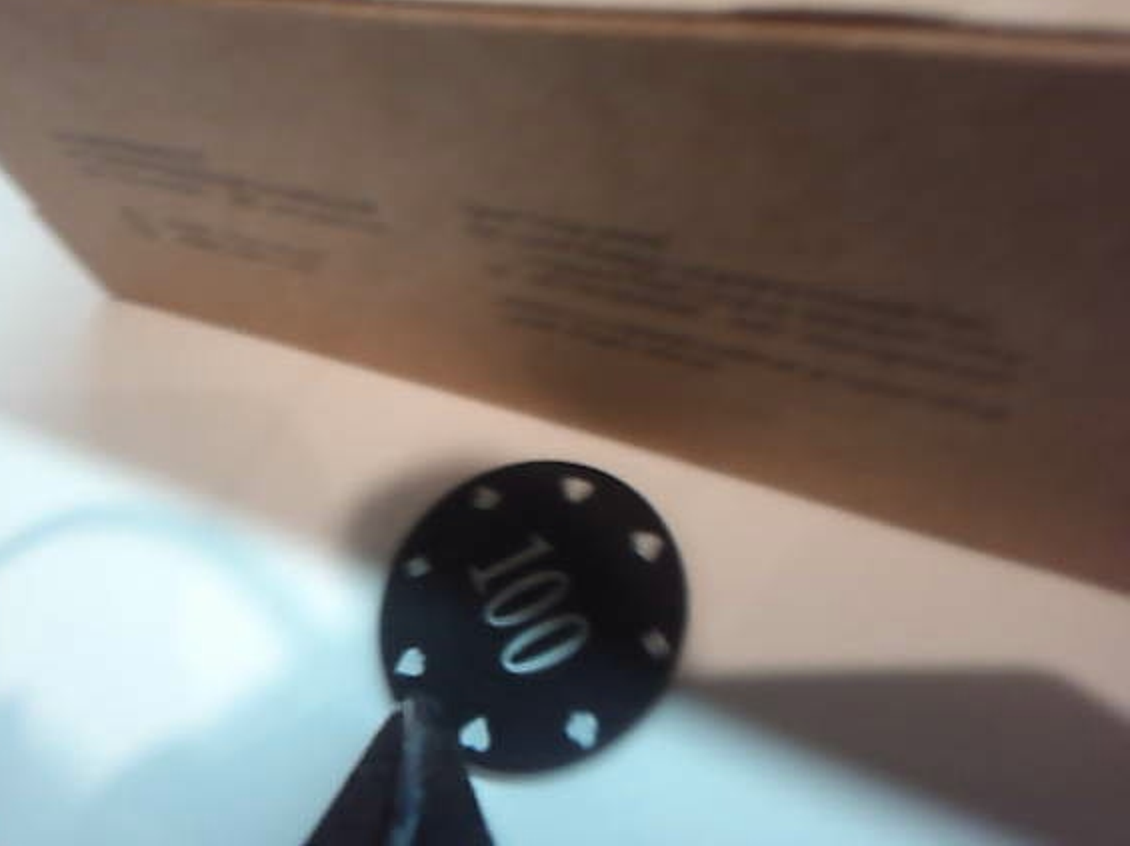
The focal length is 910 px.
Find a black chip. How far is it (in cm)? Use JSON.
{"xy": [537, 587], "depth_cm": 11.1}
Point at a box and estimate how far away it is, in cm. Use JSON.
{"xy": [755, 197], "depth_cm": 7.7}
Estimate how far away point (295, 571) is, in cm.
12.4
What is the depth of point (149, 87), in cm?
10.7
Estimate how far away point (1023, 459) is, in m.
0.09
